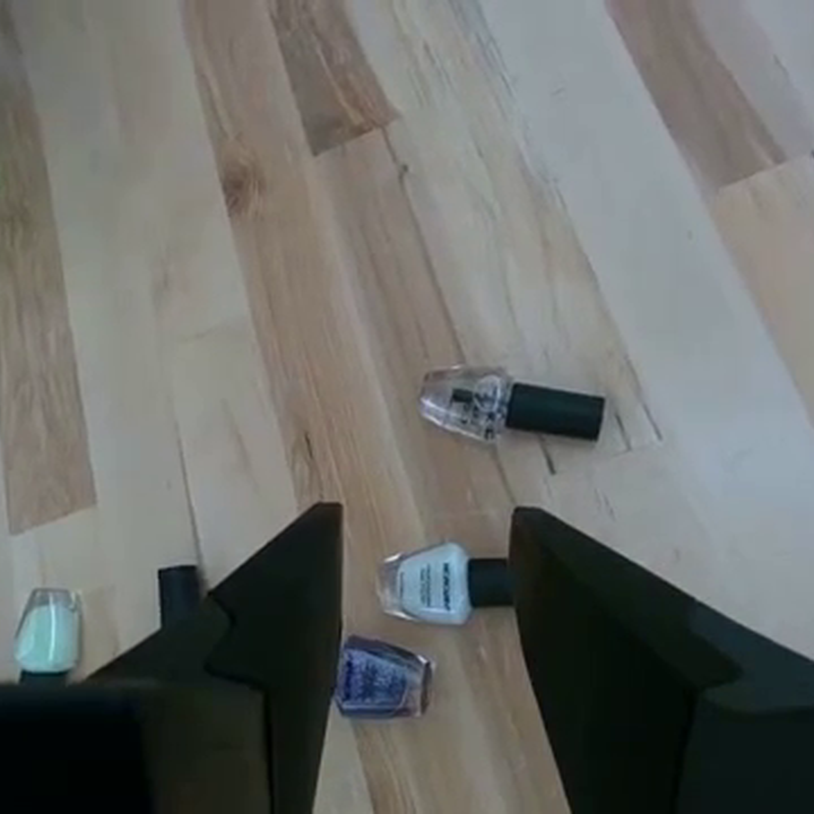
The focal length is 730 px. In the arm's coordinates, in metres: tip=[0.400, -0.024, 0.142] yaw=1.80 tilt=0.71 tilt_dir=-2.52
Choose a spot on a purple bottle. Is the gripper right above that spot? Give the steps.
Purple bottle: pixel (380, 674)
Going straight down, the gripper lands at: (530, 583)
Offset right in the image ≈ -0.049 m
Offset up in the image ≈ -0.029 m
Image right, in the arm's axes = (cos(yaw), sin(yaw)) = (cos(1.80), sin(1.80)) = (-0.227, 0.974)
Image up, in the arm's axes = (-sin(yaw), cos(yaw)) = (-0.974, -0.227)
Move = offset right × image right + offset up × image up = -0.049 × (-0.227, 0.974) + (-0.029) × (-0.974, -0.227) = (0.039, -0.041) m
Goal = tip + move = (0.400, -0.024) + (0.039, -0.041) = (0.439, -0.065) m
Length of the move = √(0.039² + (-0.041)²) = 0.057 m
Lined up (within 0.02 m)? 0.057 ≥ 0.02, so no
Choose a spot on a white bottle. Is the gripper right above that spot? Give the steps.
White bottle: pixel (435, 582)
Going straight down, the gripper lands at: (530, 583)
Offset right in the image ≈ -0.029 m
Offset up in the image ≈ 0.001 m
Image right, in the arm's axes = (cos(yaw), sin(yaw)) = (cos(1.80), sin(1.80)) = (-0.227, 0.974)
Image up, in the arm's axes = (-sin(yaw), cos(yaw)) = (-0.974, -0.227)
Move = offset right × image right + offset up × image up = -0.029 × (-0.227, 0.974) + 0.001 × (-0.974, -0.227) = (0.006, -0.028) m
Goal = tip + move = (0.400, -0.024) + (0.006, -0.028) = (0.406, -0.052) m
Length of the move = √(0.006² + (-0.028)²) = 0.029 m
Lined up (within 0.02 m)? 0.029 ≥ 0.02, so no
